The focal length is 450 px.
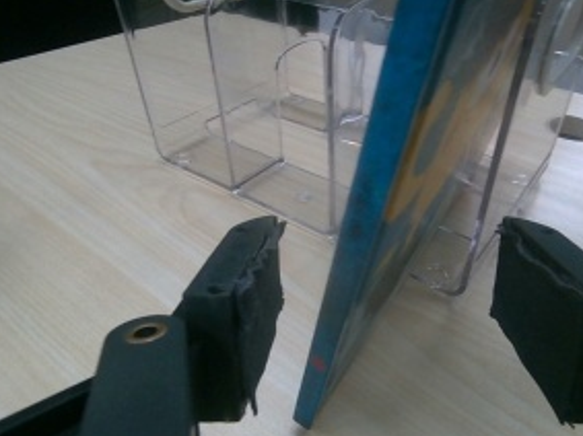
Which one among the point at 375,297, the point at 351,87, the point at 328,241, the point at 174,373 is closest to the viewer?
the point at 174,373

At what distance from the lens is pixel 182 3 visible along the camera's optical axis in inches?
11.58

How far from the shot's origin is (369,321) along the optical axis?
0.173 m

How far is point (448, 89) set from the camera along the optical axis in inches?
3.39

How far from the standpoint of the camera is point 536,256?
0.081 m

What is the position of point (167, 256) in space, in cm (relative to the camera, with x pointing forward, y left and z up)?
(25.8, 6.7, -2.1)

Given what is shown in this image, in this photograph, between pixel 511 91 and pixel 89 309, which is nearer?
pixel 511 91

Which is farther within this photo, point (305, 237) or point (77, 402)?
point (305, 237)

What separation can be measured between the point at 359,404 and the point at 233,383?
0.394ft

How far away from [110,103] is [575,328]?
0.432 metres

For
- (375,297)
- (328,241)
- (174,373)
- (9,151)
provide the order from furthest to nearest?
(9,151)
(328,241)
(375,297)
(174,373)

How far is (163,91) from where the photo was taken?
0.315 m

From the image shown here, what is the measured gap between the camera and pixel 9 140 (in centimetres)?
37.8

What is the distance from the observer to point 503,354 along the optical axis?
0.189m

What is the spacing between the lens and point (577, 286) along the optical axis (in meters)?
0.068

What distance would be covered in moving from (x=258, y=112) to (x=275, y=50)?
0.132ft

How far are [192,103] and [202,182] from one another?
0.064m

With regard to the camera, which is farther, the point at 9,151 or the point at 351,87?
the point at 9,151

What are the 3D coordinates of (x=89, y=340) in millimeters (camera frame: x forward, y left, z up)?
(217, 91, -56)

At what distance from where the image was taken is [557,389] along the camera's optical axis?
0.072 metres

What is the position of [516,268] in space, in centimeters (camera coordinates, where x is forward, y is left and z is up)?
(8.6, -4.5, -1.0)

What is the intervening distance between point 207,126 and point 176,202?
82 mm

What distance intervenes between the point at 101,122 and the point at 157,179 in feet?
0.374
